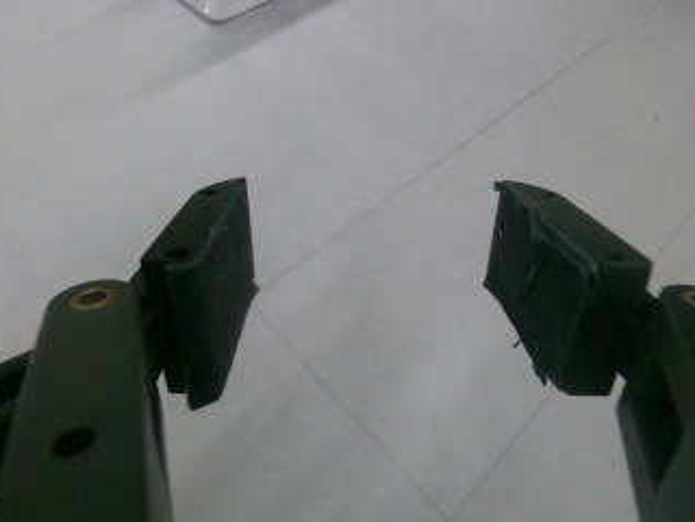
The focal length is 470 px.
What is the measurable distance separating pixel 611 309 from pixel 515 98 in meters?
0.184

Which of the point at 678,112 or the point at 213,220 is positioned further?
the point at 678,112

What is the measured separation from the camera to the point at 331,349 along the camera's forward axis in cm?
15.7

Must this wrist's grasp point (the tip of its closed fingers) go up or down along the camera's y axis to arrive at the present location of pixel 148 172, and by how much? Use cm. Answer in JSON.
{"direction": "up", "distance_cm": 3.1}

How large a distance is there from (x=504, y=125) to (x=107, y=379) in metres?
0.212

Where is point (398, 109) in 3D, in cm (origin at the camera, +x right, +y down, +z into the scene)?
(2.4, -7.1, 22.3)

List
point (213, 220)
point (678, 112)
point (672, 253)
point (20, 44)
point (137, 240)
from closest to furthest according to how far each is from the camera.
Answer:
1. point (213, 220)
2. point (137, 240)
3. point (672, 253)
4. point (20, 44)
5. point (678, 112)

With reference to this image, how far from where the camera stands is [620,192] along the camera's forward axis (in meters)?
0.209

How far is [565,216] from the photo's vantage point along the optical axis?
94 millimetres

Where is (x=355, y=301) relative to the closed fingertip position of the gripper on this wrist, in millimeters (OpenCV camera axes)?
(-1, 19, 60)

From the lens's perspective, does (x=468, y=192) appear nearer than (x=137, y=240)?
No

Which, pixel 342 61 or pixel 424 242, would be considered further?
pixel 342 61

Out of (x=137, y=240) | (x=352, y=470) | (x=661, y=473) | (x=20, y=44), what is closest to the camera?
(x=661, y=473)

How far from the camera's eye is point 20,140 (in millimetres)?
190

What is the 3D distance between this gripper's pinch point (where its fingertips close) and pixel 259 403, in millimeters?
68

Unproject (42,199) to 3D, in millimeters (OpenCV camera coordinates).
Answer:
(-116, -24, 177)

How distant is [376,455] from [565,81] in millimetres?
215

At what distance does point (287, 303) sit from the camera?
16.4 cm

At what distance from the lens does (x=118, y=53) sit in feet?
0.736

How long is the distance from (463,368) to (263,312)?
70 millimetres

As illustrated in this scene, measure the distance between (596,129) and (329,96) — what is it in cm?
13.1

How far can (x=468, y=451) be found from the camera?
143 mm

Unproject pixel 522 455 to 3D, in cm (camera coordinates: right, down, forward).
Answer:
(5.4, 6.0, 14.4)

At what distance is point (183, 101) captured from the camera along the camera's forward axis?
21.2cm

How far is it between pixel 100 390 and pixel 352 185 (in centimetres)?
14.9

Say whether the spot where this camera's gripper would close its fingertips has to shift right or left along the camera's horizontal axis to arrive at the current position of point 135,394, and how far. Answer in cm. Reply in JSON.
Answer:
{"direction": "left", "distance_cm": 3.0}

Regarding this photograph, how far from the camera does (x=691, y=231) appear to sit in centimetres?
20.2
